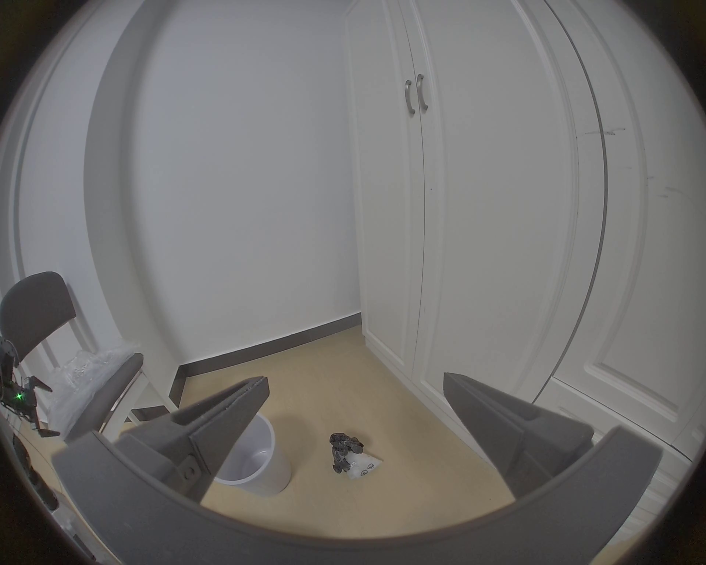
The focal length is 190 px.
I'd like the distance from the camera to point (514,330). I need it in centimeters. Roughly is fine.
32 cm from the camera.

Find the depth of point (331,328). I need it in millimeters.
Around 1171 mm.

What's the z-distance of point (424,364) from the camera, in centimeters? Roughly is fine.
Close to 62 cm.

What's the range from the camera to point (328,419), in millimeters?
I'd say 655 mm.

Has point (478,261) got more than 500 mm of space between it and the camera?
No

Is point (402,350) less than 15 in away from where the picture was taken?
No

